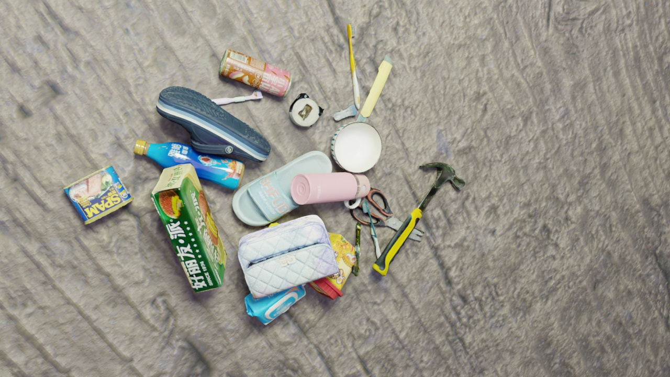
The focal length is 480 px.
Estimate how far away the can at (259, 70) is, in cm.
101.3
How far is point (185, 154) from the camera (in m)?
0.962
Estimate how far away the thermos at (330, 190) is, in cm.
106.8
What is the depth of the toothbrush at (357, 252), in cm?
109.4
